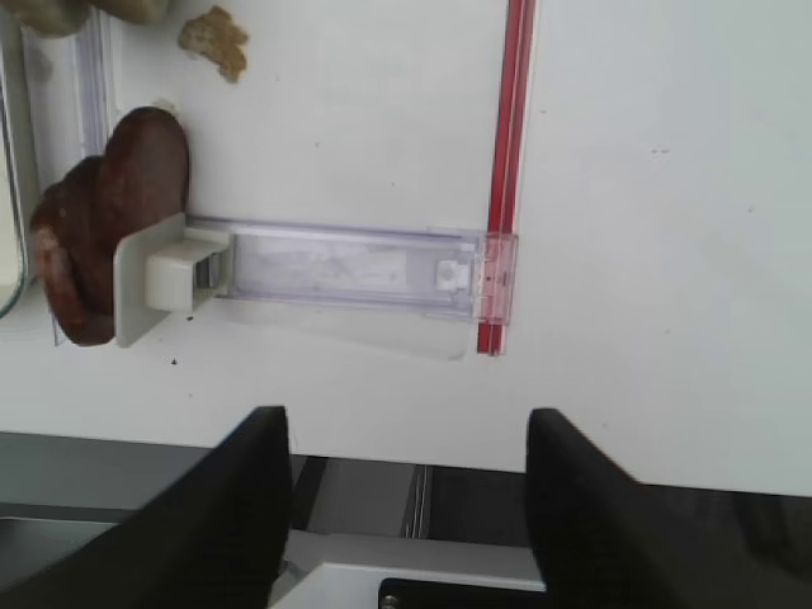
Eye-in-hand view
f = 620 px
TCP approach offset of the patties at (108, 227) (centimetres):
9.7
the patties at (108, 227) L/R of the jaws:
left
